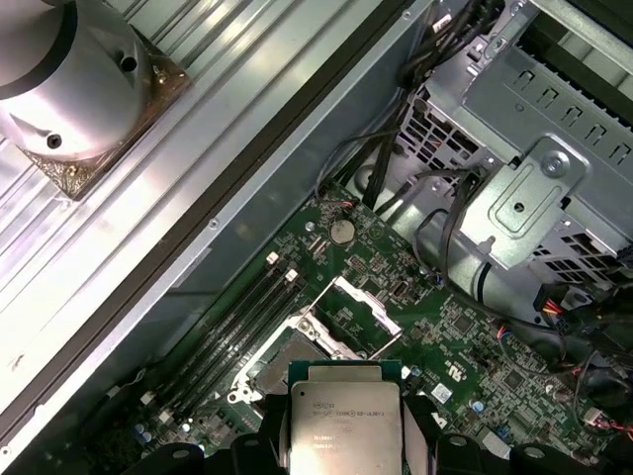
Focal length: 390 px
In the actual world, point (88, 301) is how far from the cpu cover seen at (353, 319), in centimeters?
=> About 24.1 cm, straight-line.
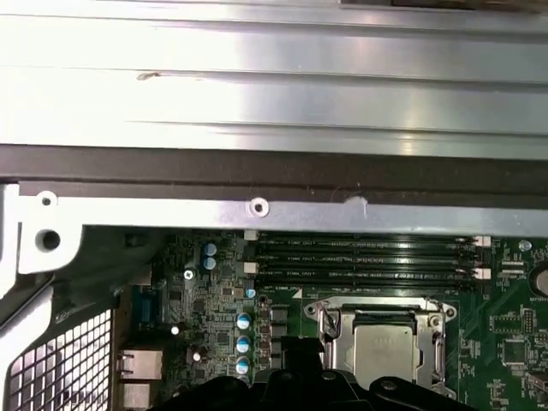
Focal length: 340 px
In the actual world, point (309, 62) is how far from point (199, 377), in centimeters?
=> About 23.9 cm, straight-line.
